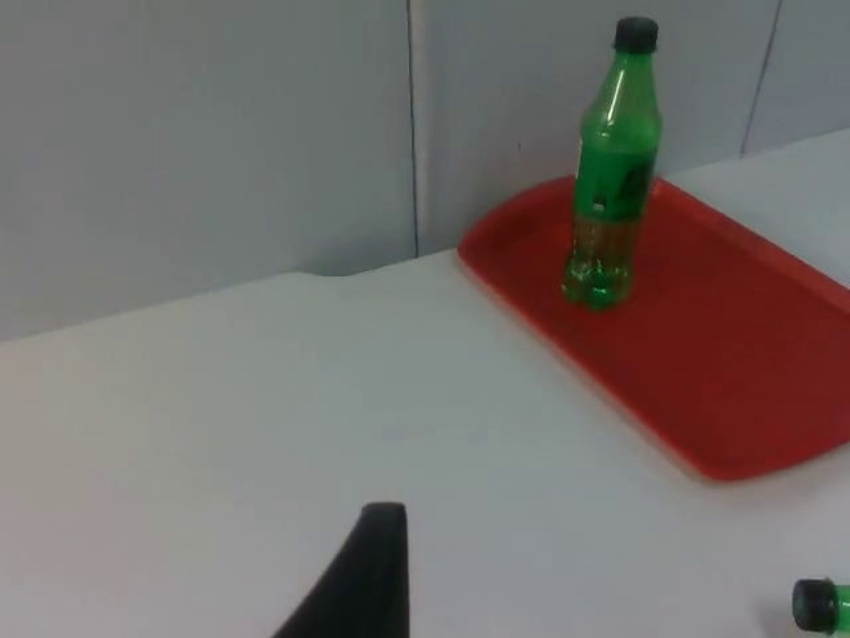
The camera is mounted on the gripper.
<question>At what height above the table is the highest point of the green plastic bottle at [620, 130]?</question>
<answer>around 239 mm</answer>
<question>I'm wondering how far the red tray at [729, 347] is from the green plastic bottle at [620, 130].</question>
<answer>around 205 mm</answer>
